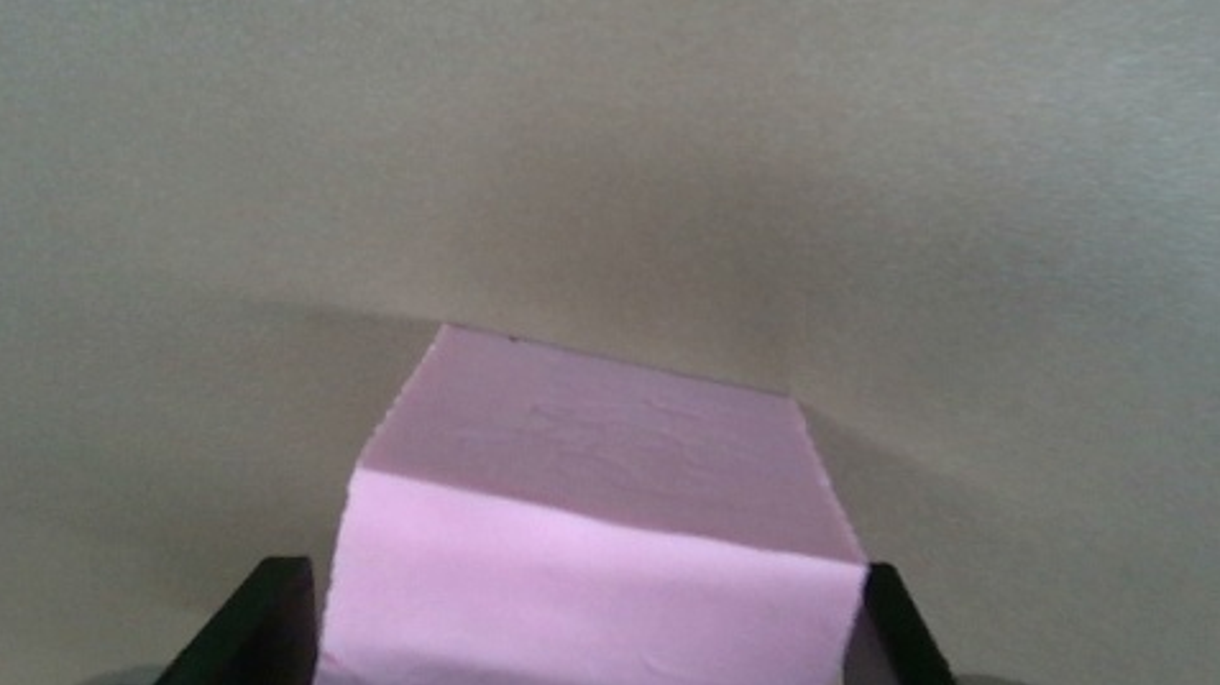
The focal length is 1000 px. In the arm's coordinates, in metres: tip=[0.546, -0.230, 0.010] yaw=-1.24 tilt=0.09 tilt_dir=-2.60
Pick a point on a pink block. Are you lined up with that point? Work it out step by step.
Pink block: pixel (581, 653)
Spot straight below the gripper: (577, 625)
Offset right in the image ≈ 0.003 m
Offset up in the image ≈ 0.023 m, ignoring height (the point only appears below the landing spot because of the viewpoint)
Image right, in the arm's axes = (cos(yaw), sin(yaw)) = (cos(-1.24), sin(-1.24)) = (0.325, -0.946)
Image up, in the arm's axes = (-sin(yaw), cos(yaw)) = (0.946, 0.325)
Move = offset right × image right + offset up × image up = 0.003 × (0.325, -0.946) + 0.023 × (0.946, 0.325) = (0.023, 0.005) m
Target = tip + move = (0.546, -0.230) + (0.023, 0.005) = (0.569, -0.225) m
Distance to move = √(0.023² + 0.005²) = 0.024 m
Lined up (within 0.02 m)? 0.024 ≥ 0.02, so no
